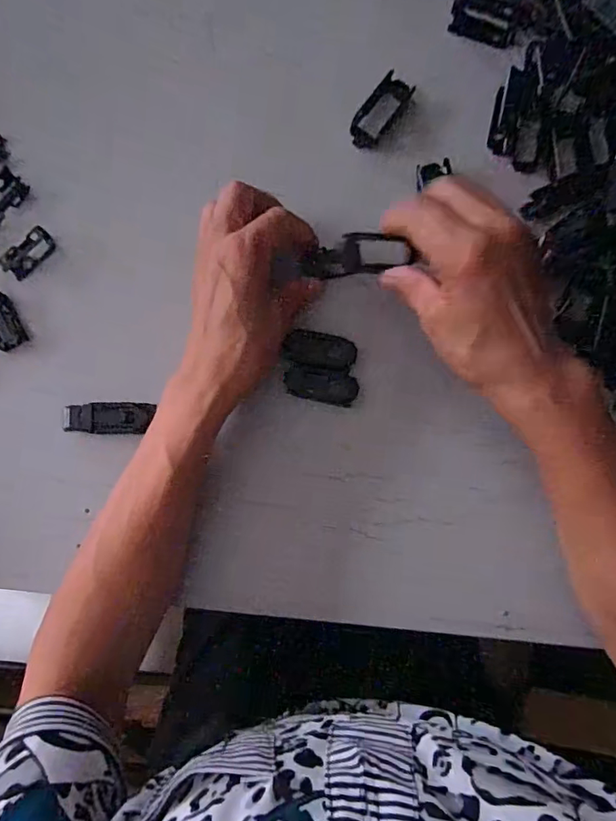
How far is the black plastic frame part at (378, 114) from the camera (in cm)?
34.9
